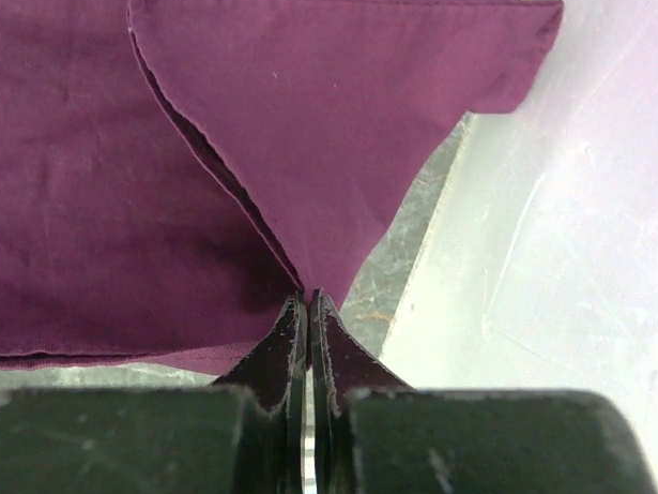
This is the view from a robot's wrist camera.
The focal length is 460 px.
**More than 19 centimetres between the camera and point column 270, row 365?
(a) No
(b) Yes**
(a)

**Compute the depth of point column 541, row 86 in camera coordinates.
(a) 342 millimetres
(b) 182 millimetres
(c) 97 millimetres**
(a)

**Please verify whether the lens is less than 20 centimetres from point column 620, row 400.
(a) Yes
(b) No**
(b)

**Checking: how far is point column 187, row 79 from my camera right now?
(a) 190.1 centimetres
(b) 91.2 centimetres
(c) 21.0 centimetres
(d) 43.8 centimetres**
(c)

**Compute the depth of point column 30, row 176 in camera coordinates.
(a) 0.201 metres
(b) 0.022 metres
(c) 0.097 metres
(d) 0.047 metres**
(a)

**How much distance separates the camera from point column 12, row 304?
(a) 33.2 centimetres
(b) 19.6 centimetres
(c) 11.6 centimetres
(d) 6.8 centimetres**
(b)

